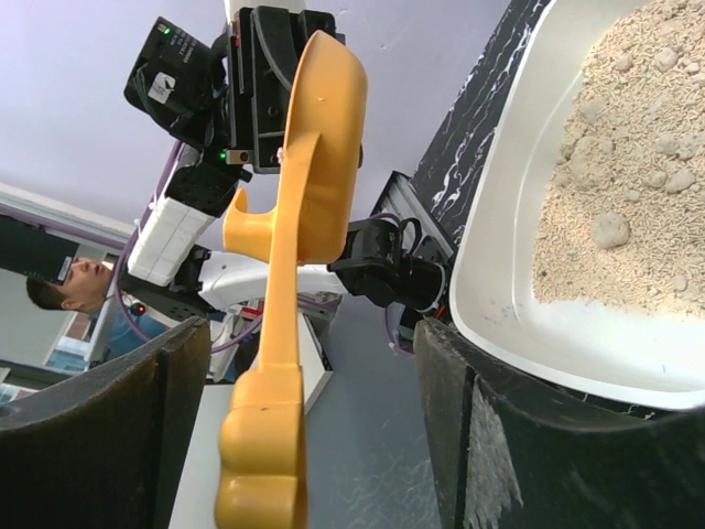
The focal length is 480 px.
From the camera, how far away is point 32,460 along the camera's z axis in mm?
59

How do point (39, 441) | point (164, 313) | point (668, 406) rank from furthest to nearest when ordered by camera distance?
point (164, 313) > point (668, 406) > point (39, 441)

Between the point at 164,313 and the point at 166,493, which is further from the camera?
the point at 164,313

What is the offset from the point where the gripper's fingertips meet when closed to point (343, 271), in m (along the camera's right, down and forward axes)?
(0.002, -0.011, 0.391)

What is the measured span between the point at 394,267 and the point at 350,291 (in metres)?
0.063

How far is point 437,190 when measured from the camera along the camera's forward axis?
2.333 feet

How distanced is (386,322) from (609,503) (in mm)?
664

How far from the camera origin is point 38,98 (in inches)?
27.35

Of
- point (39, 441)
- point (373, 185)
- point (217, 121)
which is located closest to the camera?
point (39, 441)

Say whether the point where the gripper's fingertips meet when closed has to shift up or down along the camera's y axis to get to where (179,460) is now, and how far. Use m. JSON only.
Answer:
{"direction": "down", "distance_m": 0.030}

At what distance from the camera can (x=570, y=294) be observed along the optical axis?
418 mm

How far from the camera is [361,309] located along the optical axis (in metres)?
0.812

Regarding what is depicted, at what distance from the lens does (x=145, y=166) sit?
2.539 feet

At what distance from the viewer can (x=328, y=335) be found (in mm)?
909

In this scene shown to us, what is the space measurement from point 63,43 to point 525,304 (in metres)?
0.708

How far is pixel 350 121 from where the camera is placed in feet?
0.630

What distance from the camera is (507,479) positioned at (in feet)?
0.238

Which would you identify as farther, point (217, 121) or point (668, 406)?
point (217, 121)

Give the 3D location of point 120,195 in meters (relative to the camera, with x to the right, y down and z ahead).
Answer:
(-0.392, -0.116, 0.791)

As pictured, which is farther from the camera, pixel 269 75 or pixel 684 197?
pixel 684 197

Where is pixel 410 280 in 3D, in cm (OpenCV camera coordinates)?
(6.8, 1.9, 57.0)

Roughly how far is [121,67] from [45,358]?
9.405 feet

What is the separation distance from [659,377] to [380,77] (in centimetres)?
61.2

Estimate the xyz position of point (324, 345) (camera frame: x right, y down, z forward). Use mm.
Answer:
(-55, 156, 918)

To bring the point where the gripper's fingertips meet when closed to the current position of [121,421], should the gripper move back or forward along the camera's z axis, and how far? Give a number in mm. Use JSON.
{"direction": "back", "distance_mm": 64}

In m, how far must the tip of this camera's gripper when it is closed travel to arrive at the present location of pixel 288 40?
0.212

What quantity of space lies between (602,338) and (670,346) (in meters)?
0.054
